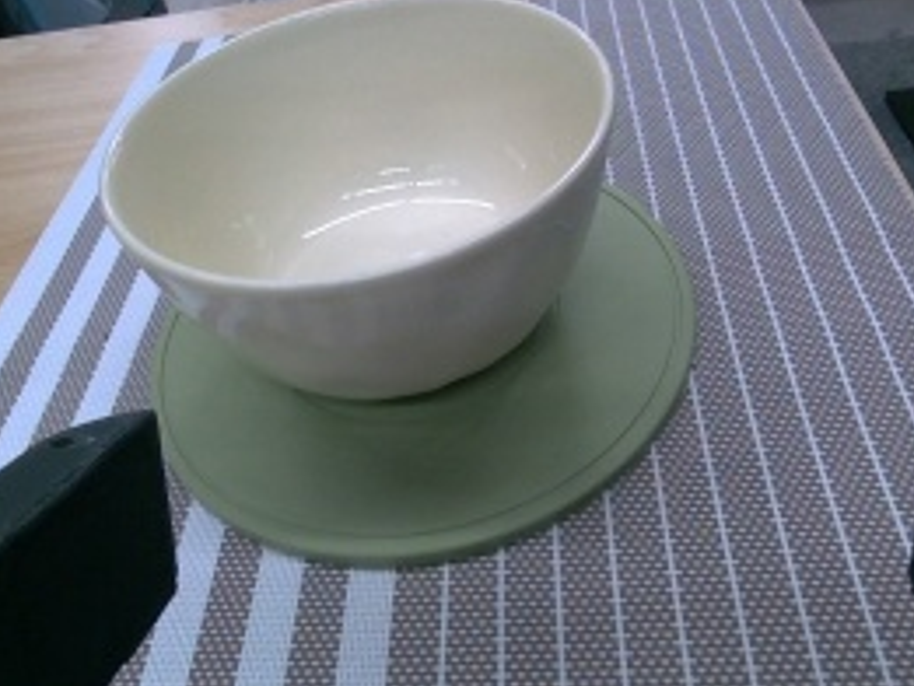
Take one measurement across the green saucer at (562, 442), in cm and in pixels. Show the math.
True span ~ 14.3 cm
Opposite edges: (180, 477), (695, 328)
Apparent span = sqrt((695 - 180)**2 + (477 - 328)**2) = 536 px
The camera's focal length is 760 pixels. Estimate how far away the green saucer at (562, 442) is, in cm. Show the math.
Distance from the camera = focal length * true span / apparent span = 760 * 14.3 / 536 = 20.3 cm
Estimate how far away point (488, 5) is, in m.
0.203
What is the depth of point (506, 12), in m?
0.201
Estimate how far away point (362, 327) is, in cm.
15.1
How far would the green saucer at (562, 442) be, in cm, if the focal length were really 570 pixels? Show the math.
Distance from the camera = focal length * true span / apparent span = 570 * 14.3 / 536 = 15.2 cm
